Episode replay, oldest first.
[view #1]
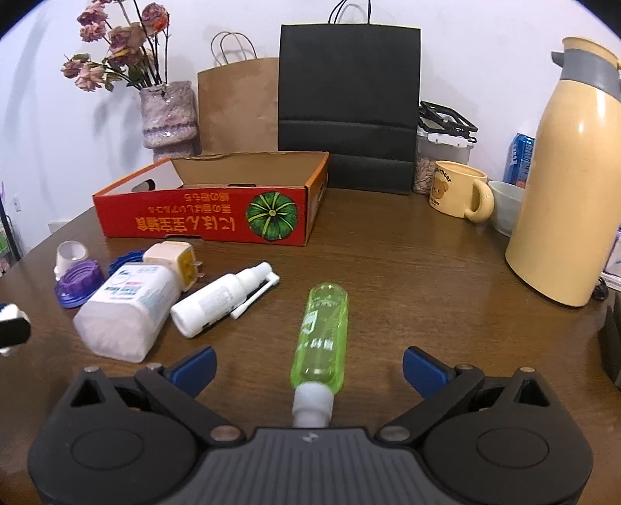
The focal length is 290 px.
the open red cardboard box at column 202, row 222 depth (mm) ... 324
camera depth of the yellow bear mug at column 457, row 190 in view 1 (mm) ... 400
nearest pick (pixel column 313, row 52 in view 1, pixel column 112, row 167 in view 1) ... pixel column 313, row 52 in view 1
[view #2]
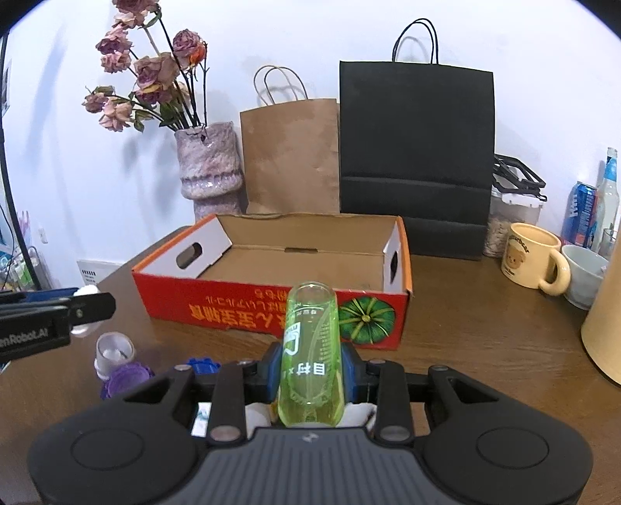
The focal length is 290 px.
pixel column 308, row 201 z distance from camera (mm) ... 521
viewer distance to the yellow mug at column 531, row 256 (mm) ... 335
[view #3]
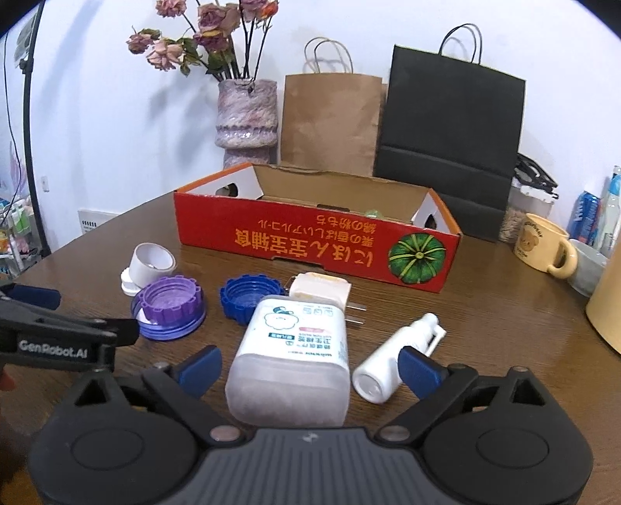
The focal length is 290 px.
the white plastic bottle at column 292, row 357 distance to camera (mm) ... 147
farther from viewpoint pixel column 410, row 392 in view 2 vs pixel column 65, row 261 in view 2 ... pixel column 65, row 261 in view 2
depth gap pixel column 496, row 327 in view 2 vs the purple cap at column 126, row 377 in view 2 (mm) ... 67
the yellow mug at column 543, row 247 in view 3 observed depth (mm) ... 364
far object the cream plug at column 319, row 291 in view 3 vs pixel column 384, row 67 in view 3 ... pixel column 384, row 67 in view 3
